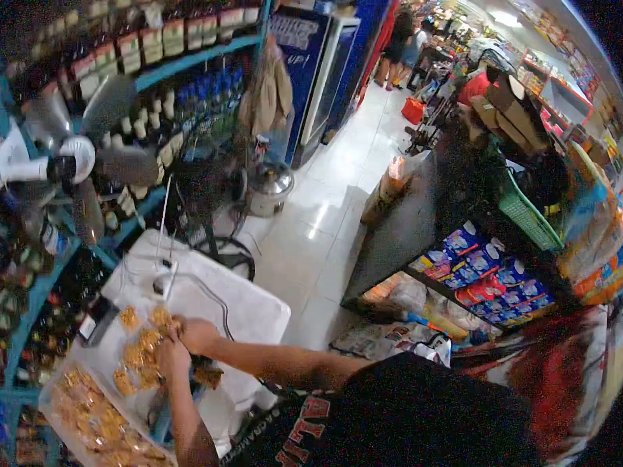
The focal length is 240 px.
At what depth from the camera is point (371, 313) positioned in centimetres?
115.1

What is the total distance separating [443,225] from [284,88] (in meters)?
0.971

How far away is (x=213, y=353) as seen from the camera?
0.338 meters

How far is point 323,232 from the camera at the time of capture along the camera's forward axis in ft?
5.181

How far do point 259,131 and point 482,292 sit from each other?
3.977 feet

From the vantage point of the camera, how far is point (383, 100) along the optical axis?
3.057m

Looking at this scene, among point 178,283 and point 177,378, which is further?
point 178,283

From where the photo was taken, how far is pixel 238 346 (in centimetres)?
33.2

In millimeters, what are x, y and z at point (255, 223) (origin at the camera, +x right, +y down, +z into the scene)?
(-333, -60, 1397)

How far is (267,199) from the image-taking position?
4.595 ft

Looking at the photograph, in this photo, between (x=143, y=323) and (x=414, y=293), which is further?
(x=414, y=293)

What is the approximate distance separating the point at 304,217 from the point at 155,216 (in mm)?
985

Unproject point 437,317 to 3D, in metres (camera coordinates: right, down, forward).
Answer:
(0.688, 0.440, 1.102)

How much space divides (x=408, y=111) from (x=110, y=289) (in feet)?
11.317

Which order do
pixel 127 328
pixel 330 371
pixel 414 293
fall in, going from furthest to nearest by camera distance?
pixel 414 293 > pixel 127 328 > pixel 330 371

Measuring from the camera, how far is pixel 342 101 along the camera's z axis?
169.8cm

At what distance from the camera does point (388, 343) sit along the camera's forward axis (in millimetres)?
823

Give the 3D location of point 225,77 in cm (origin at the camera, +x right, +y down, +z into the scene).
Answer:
(-36.8, -71.1, 86.0)

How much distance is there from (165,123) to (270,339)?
856mm

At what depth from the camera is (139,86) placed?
62.1 cm

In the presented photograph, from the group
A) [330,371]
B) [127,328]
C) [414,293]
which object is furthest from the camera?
[414,293]

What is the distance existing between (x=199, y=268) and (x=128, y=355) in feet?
0.965
